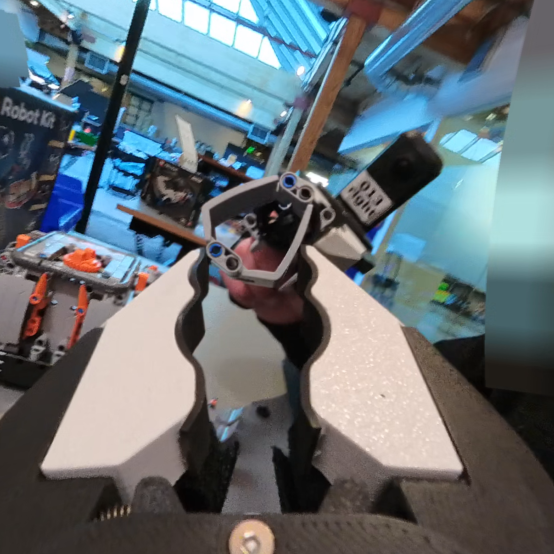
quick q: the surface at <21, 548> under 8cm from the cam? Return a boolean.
true
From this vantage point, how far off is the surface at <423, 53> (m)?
Estimated at 4.148m.
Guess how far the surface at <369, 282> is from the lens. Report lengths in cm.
458.7cm, roughly.
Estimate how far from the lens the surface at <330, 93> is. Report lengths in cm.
It's about 405.5cm away.
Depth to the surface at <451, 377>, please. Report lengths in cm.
It's 8.1cm away.
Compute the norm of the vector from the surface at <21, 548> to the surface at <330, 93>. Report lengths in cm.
About 450.8cm.
